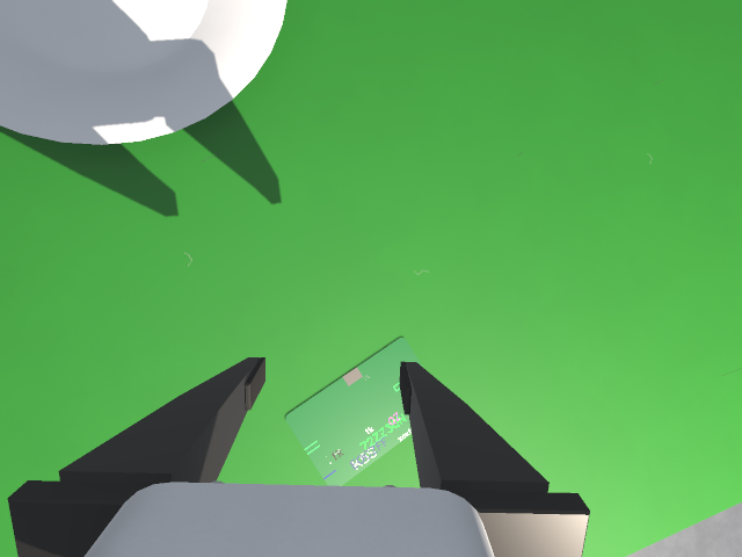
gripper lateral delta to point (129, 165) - left by 12 centimetres
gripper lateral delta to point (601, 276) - right by 18 centimetres
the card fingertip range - 10 centimetres
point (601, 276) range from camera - 29 centimetres
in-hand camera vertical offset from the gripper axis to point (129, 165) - up by 8 centimetres
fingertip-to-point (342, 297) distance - 9 centimetres
